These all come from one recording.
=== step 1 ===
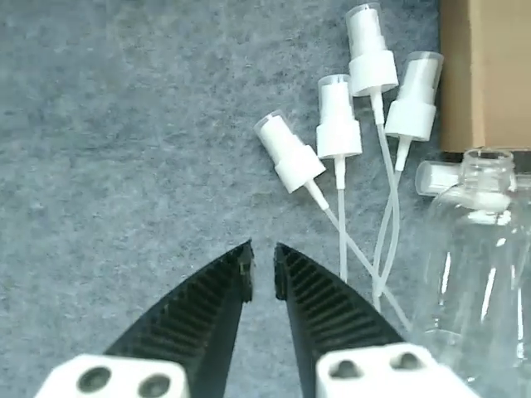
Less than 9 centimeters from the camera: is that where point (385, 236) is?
no
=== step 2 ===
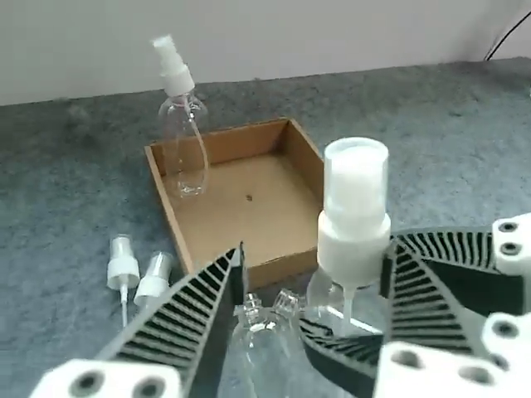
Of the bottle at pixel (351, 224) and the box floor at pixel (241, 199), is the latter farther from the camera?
yes
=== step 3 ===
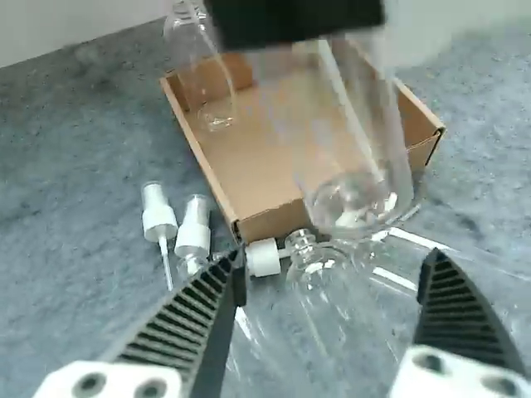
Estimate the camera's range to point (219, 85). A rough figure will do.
29 centimeters
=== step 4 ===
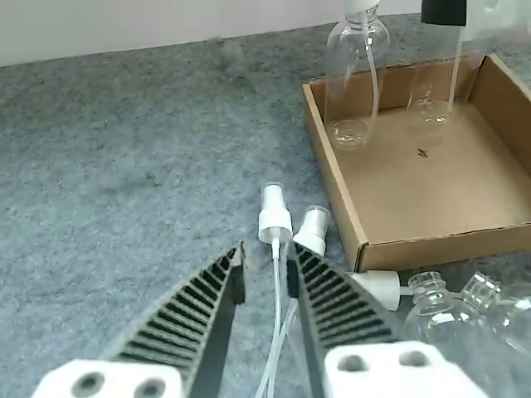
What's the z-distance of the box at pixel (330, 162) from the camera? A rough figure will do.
24 centimeters
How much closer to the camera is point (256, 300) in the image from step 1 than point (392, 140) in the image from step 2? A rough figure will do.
20 centimeters
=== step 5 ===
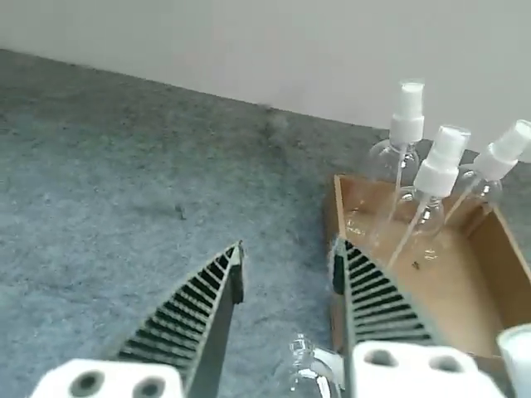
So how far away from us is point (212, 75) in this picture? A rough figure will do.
46 centimeters
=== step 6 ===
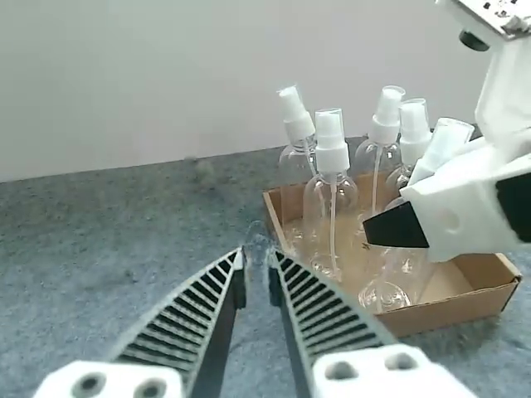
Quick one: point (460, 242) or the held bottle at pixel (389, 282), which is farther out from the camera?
the held bottle at pixel (389, 282)
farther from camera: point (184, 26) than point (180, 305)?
yes
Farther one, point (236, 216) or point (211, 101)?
point (211, 101)
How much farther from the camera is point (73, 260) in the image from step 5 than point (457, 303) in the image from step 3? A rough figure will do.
19 centimeters
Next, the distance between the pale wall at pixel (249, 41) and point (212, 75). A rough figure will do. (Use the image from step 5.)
6 centimeters
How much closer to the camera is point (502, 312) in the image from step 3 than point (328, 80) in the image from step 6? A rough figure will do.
25 centimeters
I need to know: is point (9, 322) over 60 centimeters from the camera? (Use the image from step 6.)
no
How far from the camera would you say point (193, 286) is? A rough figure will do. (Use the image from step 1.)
11 centimeters
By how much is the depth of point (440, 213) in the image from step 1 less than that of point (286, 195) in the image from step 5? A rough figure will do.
16 centimeters
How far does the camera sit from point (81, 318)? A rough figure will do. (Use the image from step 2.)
27 centimeters
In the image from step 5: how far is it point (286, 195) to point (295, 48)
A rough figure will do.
17 centimeters
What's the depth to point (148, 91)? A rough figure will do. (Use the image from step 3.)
35 centimeters
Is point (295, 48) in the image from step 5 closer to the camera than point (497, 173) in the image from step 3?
no
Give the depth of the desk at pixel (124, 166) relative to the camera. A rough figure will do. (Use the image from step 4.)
31 centimeters
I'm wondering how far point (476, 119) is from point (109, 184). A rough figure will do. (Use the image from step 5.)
42 centimeters
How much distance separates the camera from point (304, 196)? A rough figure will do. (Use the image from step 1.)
22 centimeters
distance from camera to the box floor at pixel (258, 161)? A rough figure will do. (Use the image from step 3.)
29 centimeters
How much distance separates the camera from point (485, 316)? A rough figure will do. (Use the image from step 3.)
9 centimeters
